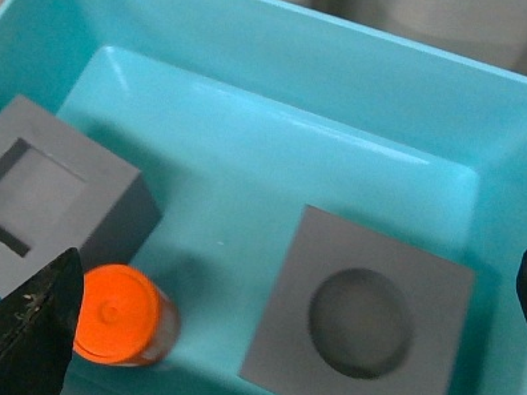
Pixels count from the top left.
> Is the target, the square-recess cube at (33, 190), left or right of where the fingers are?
left
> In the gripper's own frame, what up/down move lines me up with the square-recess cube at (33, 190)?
down 0.100 m
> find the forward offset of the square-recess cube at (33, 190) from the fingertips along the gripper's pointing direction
0.164 m
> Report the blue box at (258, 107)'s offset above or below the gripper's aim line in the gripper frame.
down 0.102 m
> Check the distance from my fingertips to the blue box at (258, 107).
0.292 m
